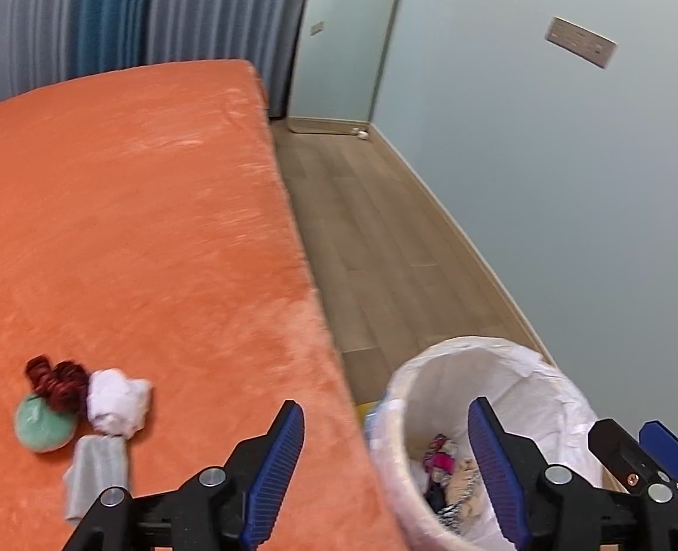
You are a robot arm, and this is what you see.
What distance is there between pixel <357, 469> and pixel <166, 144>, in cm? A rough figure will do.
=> 68 centimeters
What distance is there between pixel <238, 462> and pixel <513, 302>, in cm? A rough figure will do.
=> 122 centimeters
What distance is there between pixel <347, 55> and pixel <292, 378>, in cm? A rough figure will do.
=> 197 centimeters
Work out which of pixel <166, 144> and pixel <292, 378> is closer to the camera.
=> Pixel <292, 378>
